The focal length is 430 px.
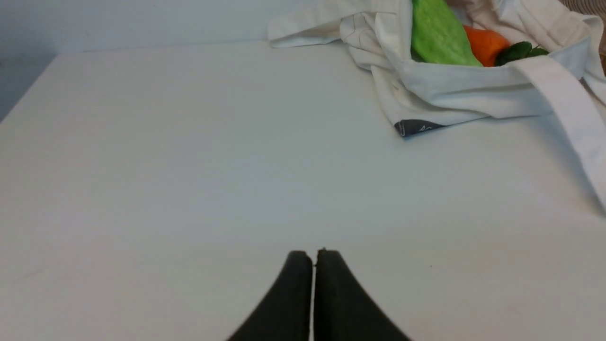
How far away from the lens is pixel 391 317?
0.25 m

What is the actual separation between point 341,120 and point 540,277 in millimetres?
213

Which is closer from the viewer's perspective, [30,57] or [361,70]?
[361,70]

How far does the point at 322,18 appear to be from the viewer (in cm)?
49.5

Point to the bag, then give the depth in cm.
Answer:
(450,90), 37.0 cm

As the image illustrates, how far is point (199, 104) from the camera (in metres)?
0.44

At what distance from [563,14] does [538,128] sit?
0.422 ft

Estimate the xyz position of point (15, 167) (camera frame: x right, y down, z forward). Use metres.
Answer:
(-0.250, -0.007, 0.370)

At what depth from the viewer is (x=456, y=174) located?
34.3 cm

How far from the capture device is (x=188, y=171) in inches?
14.10

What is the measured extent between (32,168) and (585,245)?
1.418 feet

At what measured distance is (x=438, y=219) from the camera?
30.7 cm

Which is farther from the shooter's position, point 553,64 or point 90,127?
point 90,127

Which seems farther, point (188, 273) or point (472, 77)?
point (472, 77)

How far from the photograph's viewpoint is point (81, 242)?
0.994 feet

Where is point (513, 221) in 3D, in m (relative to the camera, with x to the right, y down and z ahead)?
(0.147, 0.033, 0.303)

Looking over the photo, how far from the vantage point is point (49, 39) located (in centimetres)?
53.3

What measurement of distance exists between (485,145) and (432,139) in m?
0.04
